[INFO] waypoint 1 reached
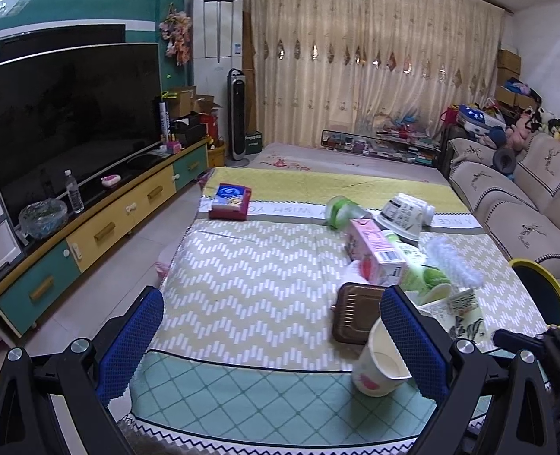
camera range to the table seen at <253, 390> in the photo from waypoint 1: 231 millimeters
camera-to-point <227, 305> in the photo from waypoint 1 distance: 321 millimeters
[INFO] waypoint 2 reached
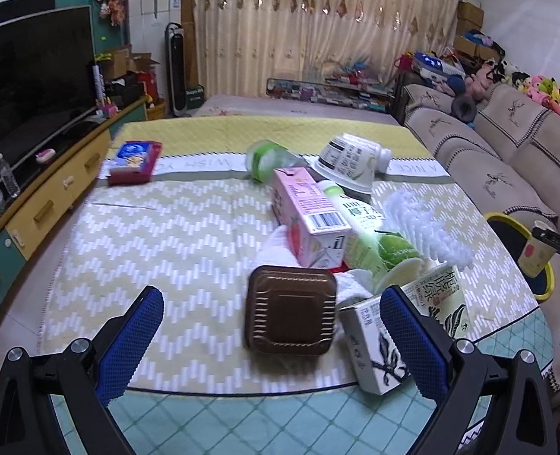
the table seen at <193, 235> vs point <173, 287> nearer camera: Point <173, 287>
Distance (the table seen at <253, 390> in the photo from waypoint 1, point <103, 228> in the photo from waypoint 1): 1415 millimeters
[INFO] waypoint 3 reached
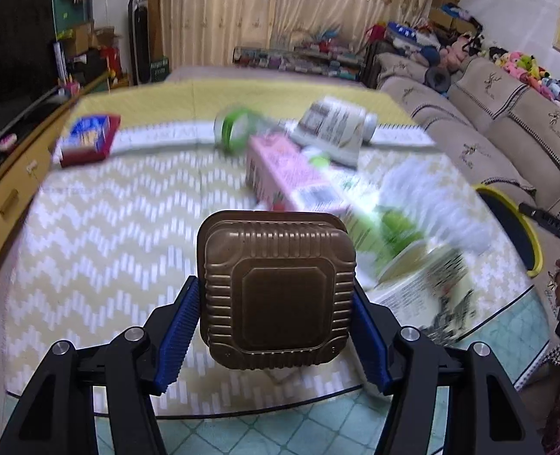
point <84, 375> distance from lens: 56 millimeters
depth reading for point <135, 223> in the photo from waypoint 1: 1535 millimeters
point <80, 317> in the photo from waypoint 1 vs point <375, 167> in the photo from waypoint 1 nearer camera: Point <80, 317> in the photo from waypoint 1
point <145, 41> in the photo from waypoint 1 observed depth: 1667 millimeters
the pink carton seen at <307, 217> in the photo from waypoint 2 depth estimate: 232 millimeters
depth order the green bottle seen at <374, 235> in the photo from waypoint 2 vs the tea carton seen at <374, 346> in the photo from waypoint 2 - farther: The green bottle
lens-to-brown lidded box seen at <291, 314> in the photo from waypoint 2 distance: 177 millimeters
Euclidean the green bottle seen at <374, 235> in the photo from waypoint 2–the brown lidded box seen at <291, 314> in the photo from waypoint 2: 108 millimeters
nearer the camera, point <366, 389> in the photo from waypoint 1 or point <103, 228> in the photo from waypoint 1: Point <366, 389> in the photo from waypoint 1
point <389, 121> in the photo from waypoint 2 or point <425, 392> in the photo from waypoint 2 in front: Point <425, 392> in the photo from waypoint 2
